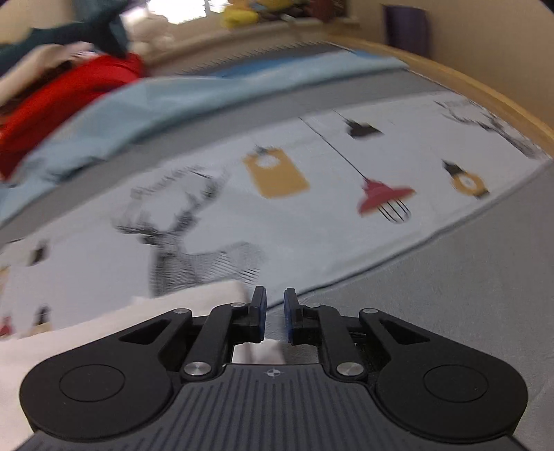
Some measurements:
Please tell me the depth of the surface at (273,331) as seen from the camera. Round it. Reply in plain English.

The picture puts the surface at (273,331) at a depth of 19 centimetres.

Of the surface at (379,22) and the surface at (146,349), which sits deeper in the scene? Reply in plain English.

Of the pair the surface at (379,22) and the surface at (146,349), the one farther out is the surface at (379,22).

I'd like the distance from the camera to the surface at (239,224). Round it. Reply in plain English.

The picture puts the surface at (239,224) at a depth of 28 centimetres.

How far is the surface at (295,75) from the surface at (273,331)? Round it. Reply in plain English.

The vector from the surface at (295,75) to the surface at (273,331) has a length of 61 centimetres.

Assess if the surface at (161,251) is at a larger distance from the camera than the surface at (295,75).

no

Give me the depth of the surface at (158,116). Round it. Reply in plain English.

The camera is separated from the surface at (158,116) by 50 centimetres.

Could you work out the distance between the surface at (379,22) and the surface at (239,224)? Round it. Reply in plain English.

Going straight from the surface at (379,22) to the surface at (239,224) covers 121 centimetres.

